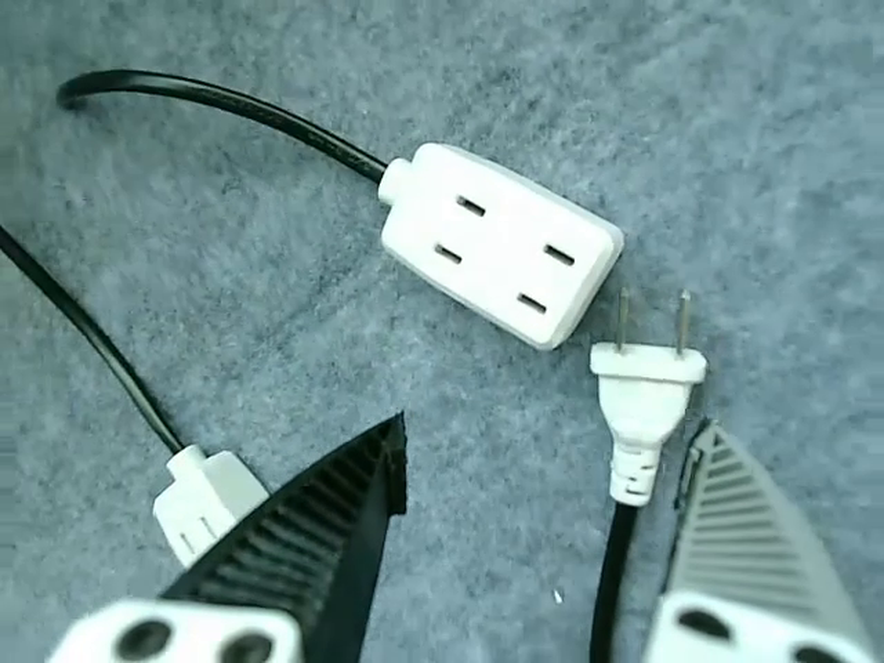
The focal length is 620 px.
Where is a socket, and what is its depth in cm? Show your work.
Position in the image: (506, 261)
Edge pixels: (385, 173), (592, 297)
Apparent span = sqrt((592 - 385)^2 + (297 - 173)^2) = 241 px
Physical span ≈ 5.7 cm
Depth = focal length * physical span / apparent span = 620 * 5.7 / 241 = 14.7 cm
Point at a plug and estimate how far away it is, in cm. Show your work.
Position in the image: (647, 395)
Edge pixels: (600, 403), (693, 387)
Apparent span = sqrt((693 - 600)^2 + (403 - 387)^2) = 94 px
Physical span ≈ 2.1 cm
Depth = focal length * physical span / apparent span = 620 * 2.1 / 94 = 13.9 cm
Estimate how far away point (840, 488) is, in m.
0.142
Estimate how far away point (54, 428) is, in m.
0.242
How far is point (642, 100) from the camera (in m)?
0.136
